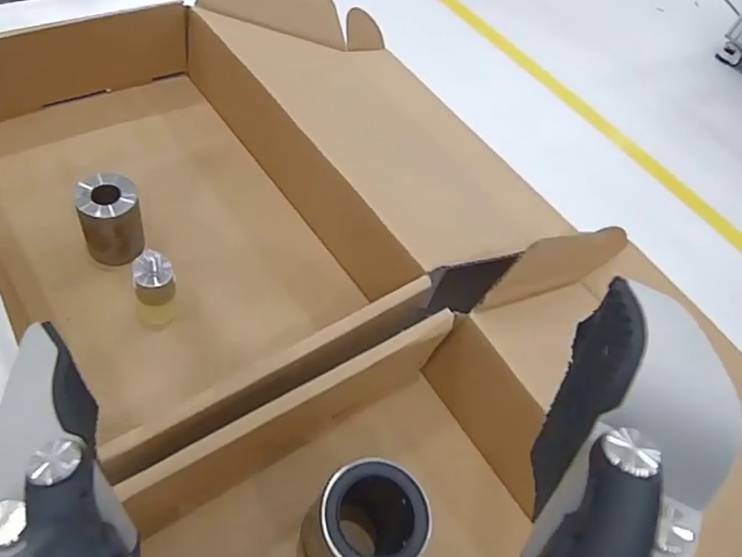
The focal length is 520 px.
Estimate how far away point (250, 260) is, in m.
0.378
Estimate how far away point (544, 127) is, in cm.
165.9
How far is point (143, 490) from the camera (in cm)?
22.8
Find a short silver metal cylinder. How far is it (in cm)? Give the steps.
Location: (106, 198)
Opposite edges: (101, 174), (119, 265)
Span in pixels = sqrt((119 - 101)^2 + (265 - 174)^2) = 93 px
Physical span: about 6.1 cm
Depth = focal length * physical span / span in pixels = 520 * 6.1 / 93 = 34.1 cm
